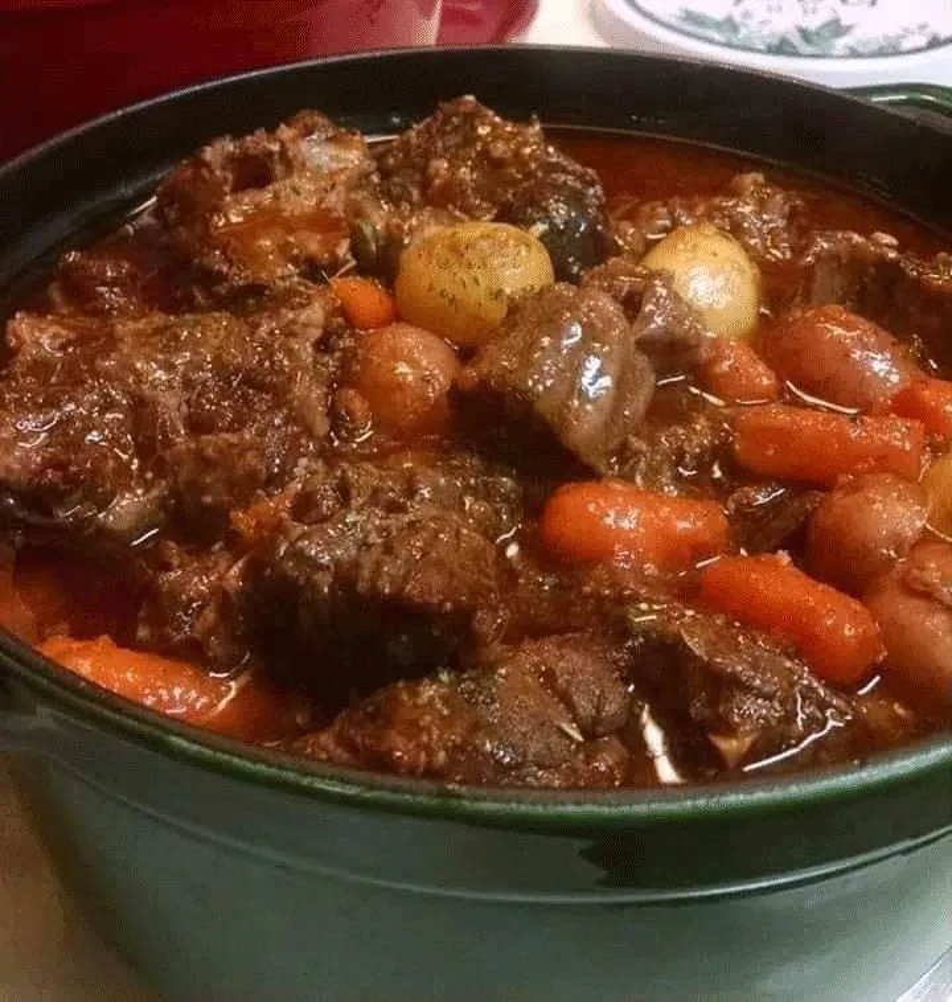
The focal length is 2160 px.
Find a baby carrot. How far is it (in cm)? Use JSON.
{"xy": [632, 525], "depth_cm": 53.1}
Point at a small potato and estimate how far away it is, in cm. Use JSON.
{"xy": [468, 278], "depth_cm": 59.4}
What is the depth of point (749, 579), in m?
0.518
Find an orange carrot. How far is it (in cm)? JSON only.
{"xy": [183, 688], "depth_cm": 49.9}
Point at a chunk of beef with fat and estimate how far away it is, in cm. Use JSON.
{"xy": [499, 721], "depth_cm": 46.8}
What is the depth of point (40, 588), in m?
0.528
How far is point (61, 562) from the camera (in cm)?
53.5
